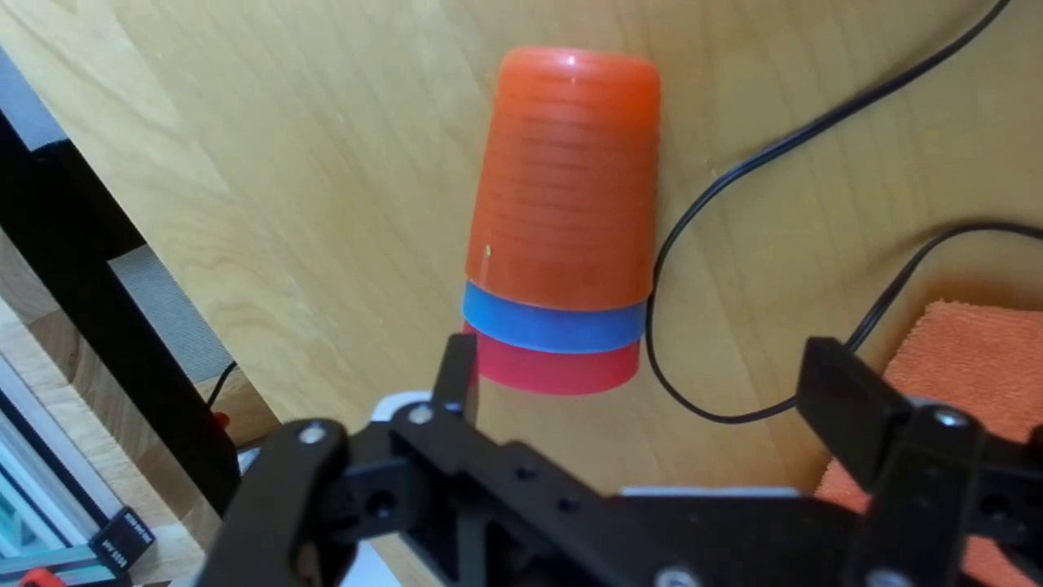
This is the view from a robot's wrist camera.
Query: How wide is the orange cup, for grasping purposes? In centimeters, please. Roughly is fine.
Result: 6 centimetres
